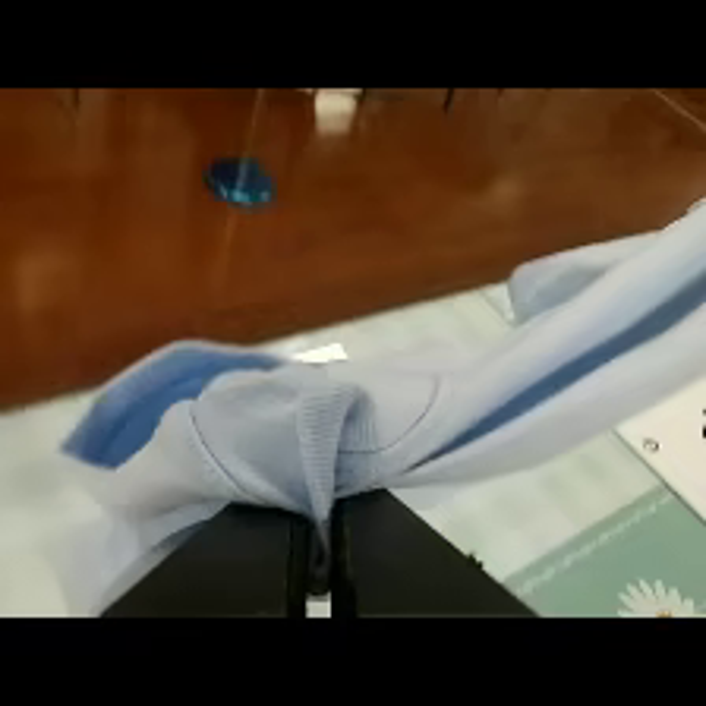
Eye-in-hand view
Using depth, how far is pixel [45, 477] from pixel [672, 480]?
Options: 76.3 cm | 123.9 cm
76.3 cm
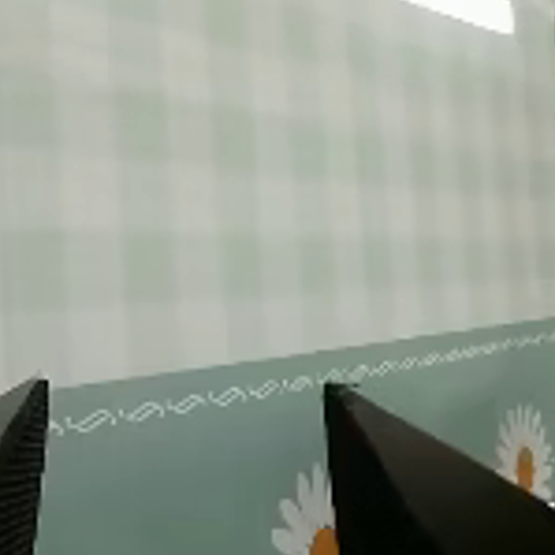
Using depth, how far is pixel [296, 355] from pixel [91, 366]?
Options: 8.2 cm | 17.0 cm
17.0 cm
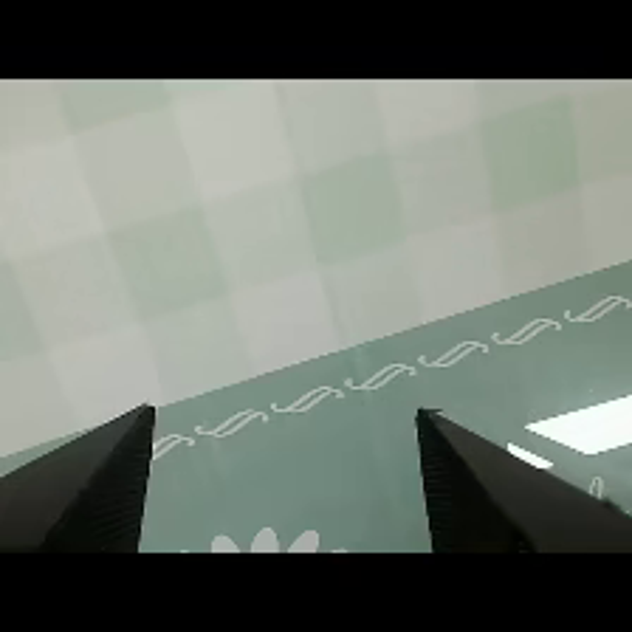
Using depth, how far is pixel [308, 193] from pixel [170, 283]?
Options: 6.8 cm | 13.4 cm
6.8 cm
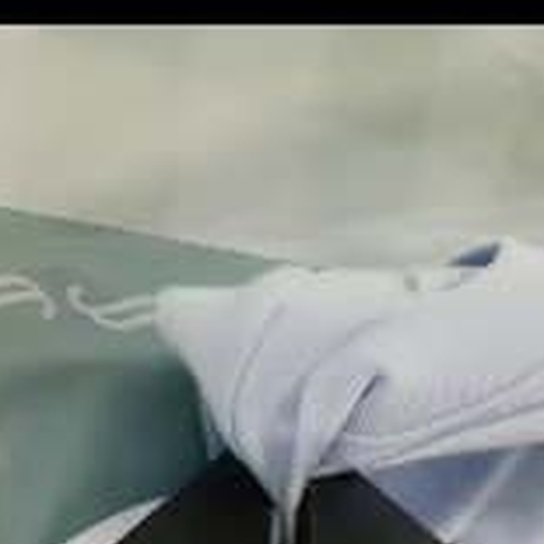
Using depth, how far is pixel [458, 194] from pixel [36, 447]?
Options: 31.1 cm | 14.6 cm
14.6 cm
